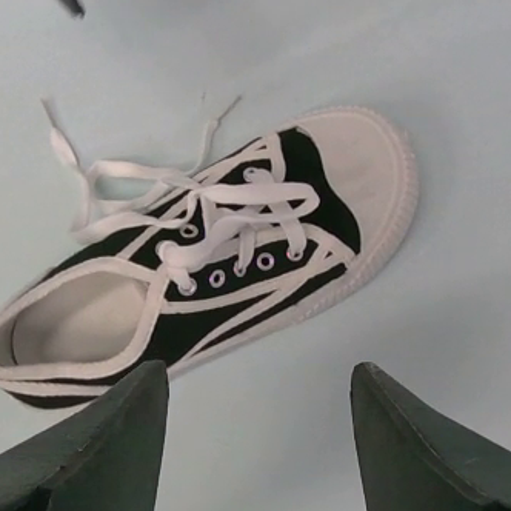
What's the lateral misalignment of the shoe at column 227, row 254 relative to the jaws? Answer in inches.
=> Around 0.6 in to the left.
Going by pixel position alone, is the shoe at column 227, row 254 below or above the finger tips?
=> The shoe at column 227, row 254 appears above the finger tips in the frame.
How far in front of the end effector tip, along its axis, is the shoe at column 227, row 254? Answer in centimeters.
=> Approximately 11.6 cm.
